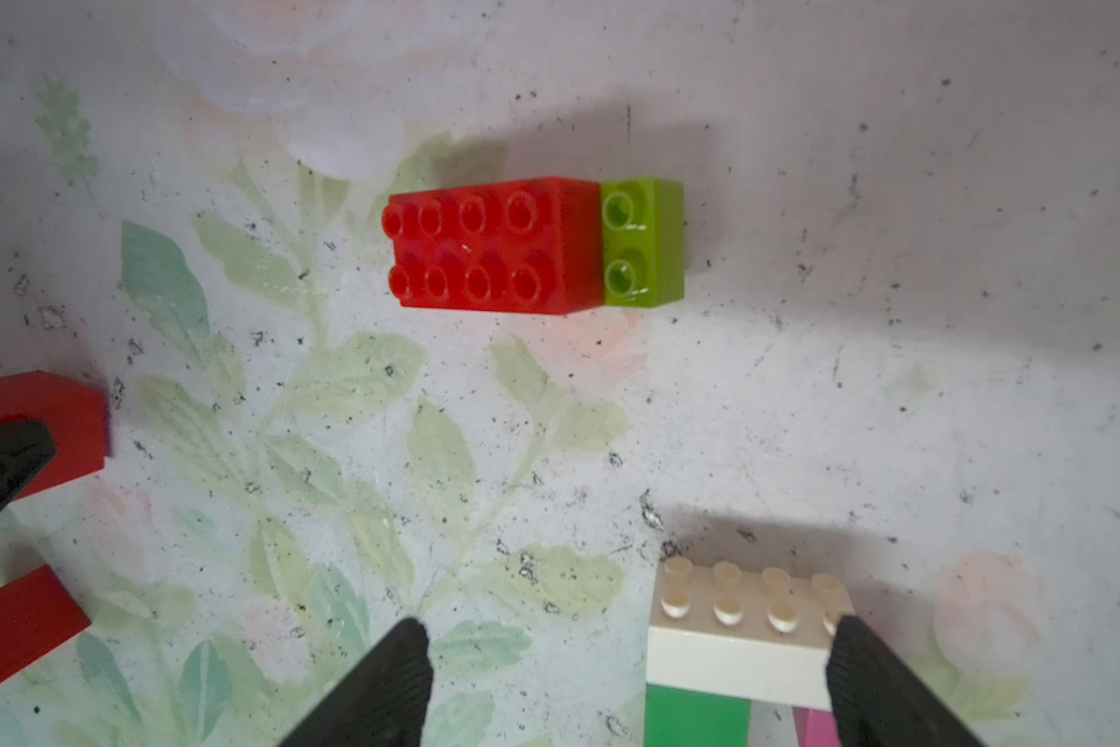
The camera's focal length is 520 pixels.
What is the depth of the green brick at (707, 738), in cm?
15.7
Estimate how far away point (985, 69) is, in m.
0.140
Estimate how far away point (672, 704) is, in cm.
15.8
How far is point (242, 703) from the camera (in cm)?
22.9
